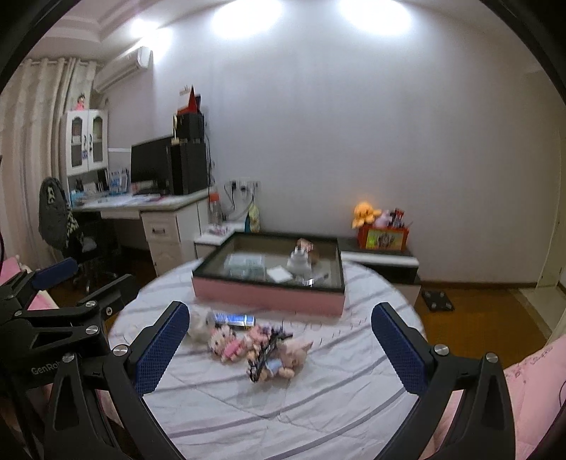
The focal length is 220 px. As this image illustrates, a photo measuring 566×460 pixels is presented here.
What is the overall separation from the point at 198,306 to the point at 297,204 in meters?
1.23

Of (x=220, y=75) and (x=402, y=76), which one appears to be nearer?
(x=402, y=76)

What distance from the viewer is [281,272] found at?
432 mm

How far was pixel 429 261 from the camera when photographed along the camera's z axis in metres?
1.43

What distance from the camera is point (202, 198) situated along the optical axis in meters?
1.42

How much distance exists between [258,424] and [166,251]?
4.205ft

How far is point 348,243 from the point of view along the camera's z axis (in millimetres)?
1389

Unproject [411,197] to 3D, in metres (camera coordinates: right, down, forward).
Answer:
(0.925, -0.317, 1.301)

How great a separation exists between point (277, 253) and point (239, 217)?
111.8cm

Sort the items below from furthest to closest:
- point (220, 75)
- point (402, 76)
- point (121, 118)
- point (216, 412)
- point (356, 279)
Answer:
point (121, 118) → point (220, 75) → point (402, 76) → point (356, 279) → point (216, 412)

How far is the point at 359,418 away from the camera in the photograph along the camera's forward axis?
0.556 ft

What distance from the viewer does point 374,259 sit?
1179 millimetres

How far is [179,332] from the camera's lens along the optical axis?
92mm

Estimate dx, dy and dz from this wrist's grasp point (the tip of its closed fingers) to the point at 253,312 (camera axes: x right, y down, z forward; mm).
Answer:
(-43, 82, 226)

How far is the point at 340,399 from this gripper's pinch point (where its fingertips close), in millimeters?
175

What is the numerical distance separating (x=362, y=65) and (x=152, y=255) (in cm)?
192.4

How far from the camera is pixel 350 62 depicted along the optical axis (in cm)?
104.5

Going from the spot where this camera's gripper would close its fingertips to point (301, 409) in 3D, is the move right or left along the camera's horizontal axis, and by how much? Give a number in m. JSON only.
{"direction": "right", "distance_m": 0.024}

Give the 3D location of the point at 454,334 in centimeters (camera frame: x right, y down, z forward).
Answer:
(114.3, 59.4, 97.6)

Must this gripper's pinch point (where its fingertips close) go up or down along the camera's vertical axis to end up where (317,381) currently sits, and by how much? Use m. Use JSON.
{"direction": "down", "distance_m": 0.134}

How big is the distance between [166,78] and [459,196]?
2.58 metres

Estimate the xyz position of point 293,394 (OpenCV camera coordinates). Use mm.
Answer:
(18, 177, 210)

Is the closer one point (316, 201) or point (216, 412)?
point (216, 412)

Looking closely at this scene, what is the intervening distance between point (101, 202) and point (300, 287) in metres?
1.96

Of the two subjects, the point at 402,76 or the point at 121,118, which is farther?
the point at 121,118

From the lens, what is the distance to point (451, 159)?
1118 millimetres

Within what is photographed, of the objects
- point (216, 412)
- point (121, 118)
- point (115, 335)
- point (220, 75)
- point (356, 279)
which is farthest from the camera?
point (121, 118)
